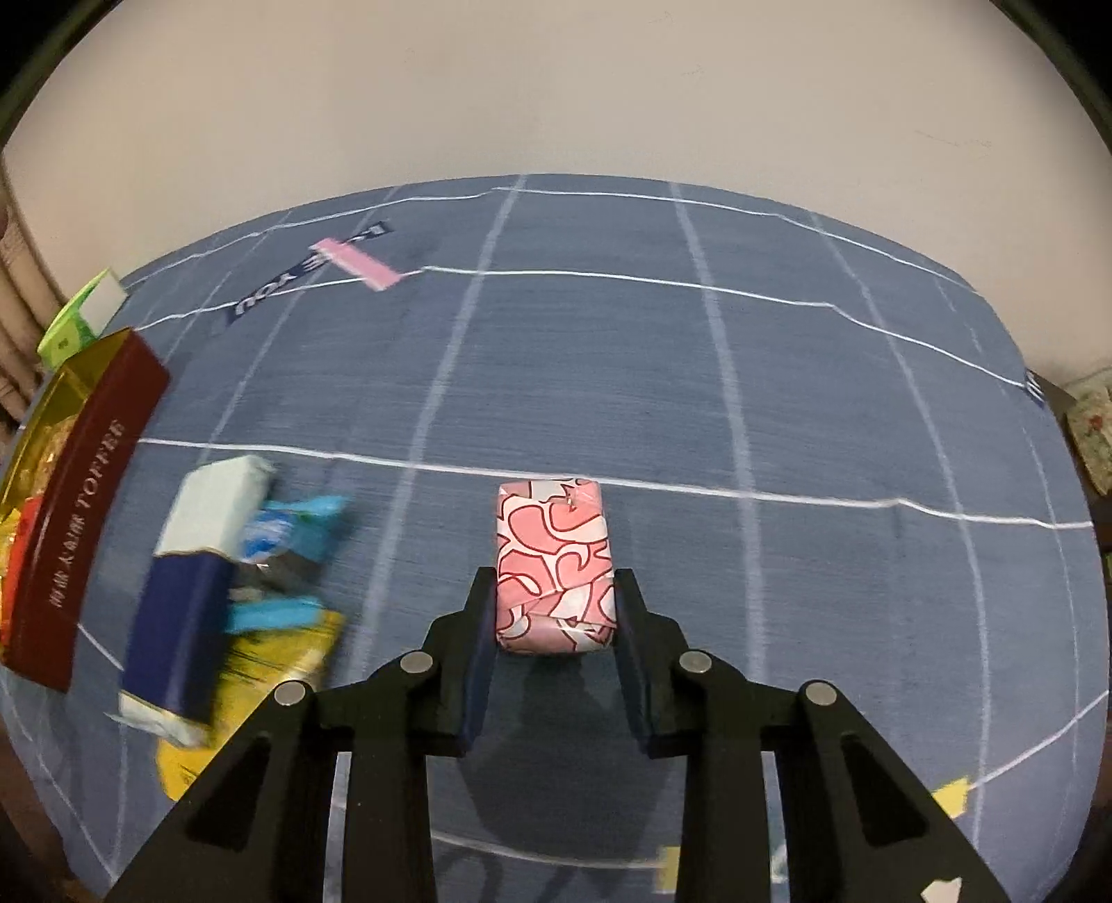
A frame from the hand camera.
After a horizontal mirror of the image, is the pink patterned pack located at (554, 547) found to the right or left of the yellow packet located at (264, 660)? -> Left.
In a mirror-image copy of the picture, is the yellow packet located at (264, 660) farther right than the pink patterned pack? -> Yes.
